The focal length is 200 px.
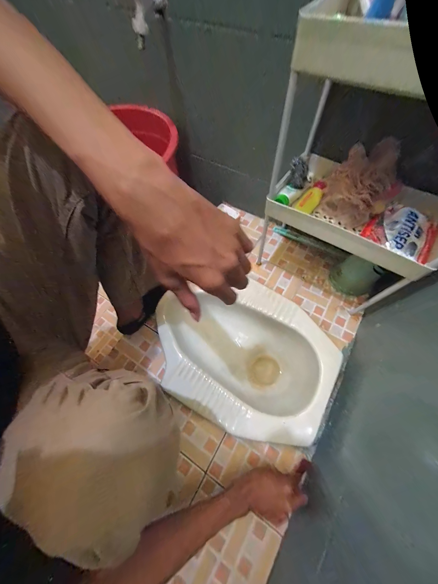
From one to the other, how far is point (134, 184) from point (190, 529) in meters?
0.530

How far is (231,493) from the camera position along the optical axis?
1.313ft

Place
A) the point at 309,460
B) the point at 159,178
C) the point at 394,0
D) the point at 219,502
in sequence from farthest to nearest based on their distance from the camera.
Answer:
the point at 309,460 > the point at 219,502 > the point at 394,0 > the point at 159,178

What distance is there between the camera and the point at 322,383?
0.507 m

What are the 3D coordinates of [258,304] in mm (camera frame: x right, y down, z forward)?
(116, 38, 607)

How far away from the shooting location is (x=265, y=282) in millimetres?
691

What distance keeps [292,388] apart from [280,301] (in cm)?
24.4

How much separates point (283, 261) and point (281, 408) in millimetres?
459

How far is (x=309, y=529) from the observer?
1.416ft

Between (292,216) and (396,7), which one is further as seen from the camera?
(292,216)

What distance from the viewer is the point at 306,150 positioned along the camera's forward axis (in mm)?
512

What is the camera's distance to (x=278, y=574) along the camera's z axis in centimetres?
40.0

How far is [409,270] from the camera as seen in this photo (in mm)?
405

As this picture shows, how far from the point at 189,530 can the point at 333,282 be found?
0.690 m

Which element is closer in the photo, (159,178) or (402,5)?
(159,178)

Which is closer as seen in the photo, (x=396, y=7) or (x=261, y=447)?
(x=396, y=7)

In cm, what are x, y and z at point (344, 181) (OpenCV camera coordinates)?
(26.8, -23.6, 43.4)

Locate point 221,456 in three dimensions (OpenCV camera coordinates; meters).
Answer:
(0.006, 0.406, 0.504)

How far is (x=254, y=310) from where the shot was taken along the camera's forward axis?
0.616 meters

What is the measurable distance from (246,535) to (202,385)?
315mm

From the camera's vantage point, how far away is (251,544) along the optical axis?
17.14 inches

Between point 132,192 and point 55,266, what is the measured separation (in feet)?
0.968

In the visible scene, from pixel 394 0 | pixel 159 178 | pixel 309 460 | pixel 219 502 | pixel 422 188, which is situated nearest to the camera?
pixel 159 178
